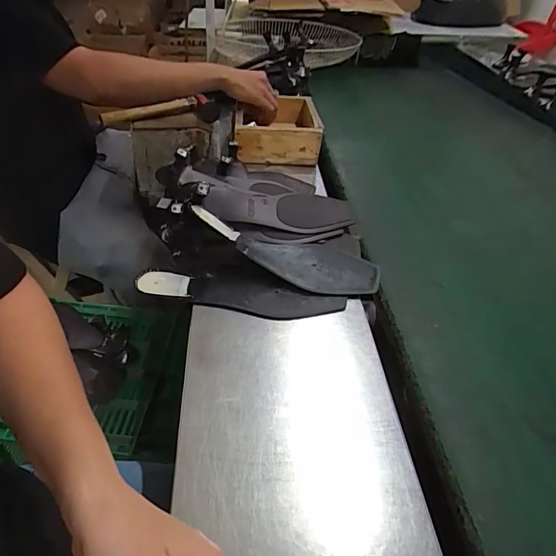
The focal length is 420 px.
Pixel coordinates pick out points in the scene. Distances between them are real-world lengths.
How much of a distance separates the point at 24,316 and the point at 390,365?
0.360m

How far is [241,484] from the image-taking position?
1.037ft

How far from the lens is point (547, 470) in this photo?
1.262 ft

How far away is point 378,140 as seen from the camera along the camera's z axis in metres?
1.016

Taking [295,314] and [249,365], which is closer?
[249,365]

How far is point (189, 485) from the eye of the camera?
0.306m

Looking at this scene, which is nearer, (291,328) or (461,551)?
(461,551)

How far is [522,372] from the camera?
0.474 m

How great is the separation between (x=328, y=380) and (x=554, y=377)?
25.2 cm

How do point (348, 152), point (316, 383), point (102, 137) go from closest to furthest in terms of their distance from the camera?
point (316, 383) → point (348, 152) → point (102, 137)

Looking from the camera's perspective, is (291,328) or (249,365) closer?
(249,365)

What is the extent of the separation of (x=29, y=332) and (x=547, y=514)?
432 millimetres

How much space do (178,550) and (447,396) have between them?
12.53 inches

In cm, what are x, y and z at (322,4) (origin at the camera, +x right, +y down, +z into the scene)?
(12.6, -87.5, 147.7)

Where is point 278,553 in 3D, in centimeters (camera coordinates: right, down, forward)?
(-0.1, 19.6, 28.0)

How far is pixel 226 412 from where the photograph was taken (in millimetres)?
365

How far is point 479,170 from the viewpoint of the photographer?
0.883 metres

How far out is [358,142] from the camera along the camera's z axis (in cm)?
98.0

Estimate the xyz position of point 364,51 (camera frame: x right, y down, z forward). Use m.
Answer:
(0.288, -0.794, 1.630)

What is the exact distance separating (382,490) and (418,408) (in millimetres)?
115

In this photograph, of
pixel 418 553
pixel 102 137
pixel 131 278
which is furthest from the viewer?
pixel 102 137

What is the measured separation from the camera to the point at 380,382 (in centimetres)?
41.8

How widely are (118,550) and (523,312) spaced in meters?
0.521
